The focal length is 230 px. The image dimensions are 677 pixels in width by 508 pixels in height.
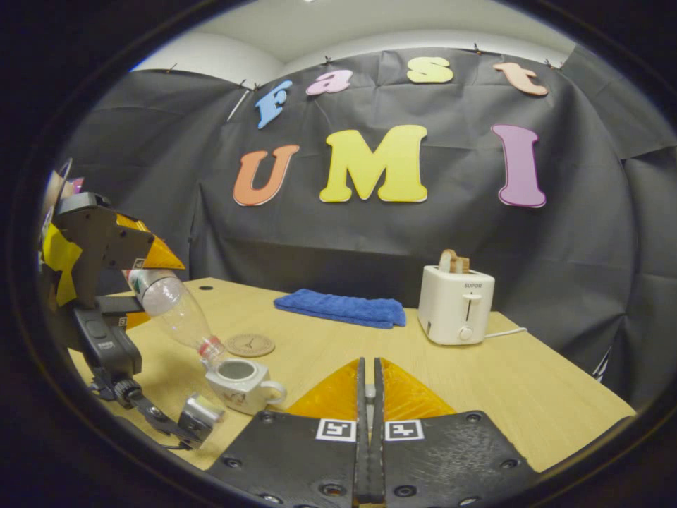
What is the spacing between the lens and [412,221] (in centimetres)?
61.3

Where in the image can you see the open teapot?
(240, 382)

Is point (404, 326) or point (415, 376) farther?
point (404, 326)

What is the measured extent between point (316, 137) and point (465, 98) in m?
0.595

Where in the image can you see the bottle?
(177,313)

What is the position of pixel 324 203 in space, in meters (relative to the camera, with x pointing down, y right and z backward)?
(-0.192, -0.052, -0.744)

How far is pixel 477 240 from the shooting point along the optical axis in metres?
0.532

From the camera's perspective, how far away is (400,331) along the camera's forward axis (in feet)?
1.562

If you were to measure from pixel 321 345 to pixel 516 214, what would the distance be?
615mm

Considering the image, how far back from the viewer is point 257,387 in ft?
0.592

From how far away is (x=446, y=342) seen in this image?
37.5cm

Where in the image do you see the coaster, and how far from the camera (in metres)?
[251, 346], 0.359 metres

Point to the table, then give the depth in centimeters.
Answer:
(520, 396), 17.0 centimeters

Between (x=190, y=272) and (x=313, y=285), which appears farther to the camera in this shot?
(x=190, y=272)

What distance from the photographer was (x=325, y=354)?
362 millimetres

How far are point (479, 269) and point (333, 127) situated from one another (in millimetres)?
769

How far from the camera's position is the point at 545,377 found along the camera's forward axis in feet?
0.613

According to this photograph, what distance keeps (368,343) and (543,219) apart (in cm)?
59.9

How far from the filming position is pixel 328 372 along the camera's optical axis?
30.1 centimetres

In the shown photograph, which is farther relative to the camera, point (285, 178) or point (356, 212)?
point (285, 178)

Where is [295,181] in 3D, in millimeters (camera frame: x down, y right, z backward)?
(-305, -167, -798)
